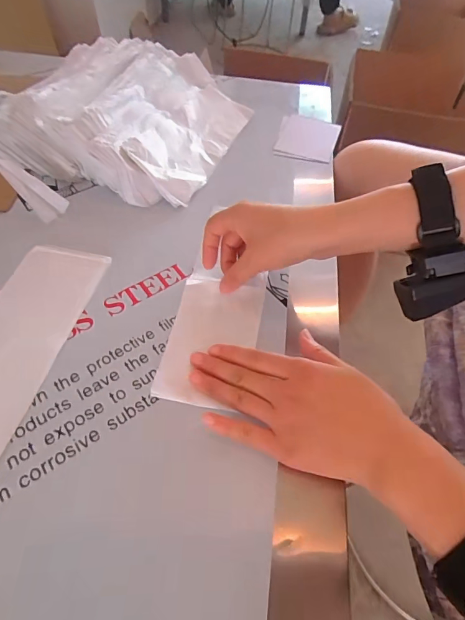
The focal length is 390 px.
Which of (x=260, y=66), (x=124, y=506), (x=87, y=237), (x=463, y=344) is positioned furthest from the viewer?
(x=260, y=66)

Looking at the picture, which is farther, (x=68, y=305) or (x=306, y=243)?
(x=68, y=305)

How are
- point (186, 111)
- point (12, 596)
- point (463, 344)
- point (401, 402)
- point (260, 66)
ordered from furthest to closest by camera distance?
point (260, 66)
point (401, 402)
point (186, 111)
point (463, 344)
point (12, 596)

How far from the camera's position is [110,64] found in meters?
0.558

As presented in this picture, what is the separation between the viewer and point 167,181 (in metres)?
0.463

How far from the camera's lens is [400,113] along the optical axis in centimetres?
82.2

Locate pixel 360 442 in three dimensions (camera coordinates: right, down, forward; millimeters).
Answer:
(82, 85, 252)

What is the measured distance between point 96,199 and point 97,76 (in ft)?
0.634

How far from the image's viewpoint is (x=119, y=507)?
10.86 inches

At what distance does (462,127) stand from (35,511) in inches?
39.39

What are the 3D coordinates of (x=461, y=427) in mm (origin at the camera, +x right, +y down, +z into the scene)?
(189, 97, 324)

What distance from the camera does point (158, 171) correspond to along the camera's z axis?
1.510 ft

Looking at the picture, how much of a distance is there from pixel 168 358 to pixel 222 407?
69 mm

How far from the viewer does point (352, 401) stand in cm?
27.4

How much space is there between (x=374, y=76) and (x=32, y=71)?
1019 mm

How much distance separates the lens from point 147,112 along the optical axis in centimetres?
51.3

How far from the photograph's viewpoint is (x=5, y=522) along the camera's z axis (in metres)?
0.264

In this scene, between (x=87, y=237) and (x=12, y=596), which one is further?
(x=87, y=237)

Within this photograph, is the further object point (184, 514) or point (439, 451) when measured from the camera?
point (184, 514)

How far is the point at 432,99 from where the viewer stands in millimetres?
1314

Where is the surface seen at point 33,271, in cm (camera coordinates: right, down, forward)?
(-20.1, -3.9, 39.8)

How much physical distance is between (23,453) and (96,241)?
24.8cm

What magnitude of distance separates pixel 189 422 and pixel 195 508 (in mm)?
64
